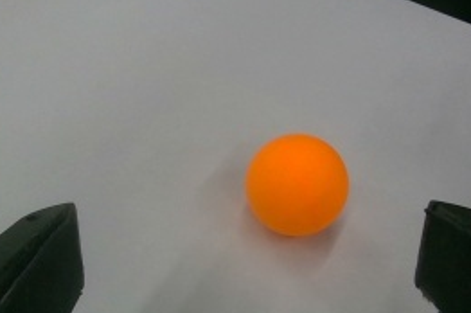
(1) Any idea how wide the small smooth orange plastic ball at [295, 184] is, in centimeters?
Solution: 3.7 centimeters.
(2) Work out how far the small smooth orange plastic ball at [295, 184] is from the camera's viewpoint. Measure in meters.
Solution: 0.138 meters.
